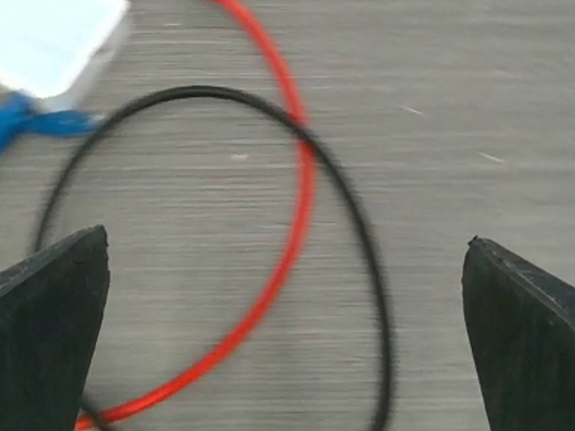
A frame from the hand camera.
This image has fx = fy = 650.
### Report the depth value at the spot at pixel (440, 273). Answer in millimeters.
320 mm

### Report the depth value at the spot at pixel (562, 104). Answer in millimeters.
348 mm

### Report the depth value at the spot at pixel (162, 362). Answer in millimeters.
308 mm

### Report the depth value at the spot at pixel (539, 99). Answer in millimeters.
349 mm

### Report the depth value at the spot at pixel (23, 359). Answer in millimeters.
108 mm

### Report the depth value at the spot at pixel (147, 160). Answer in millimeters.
338 mm

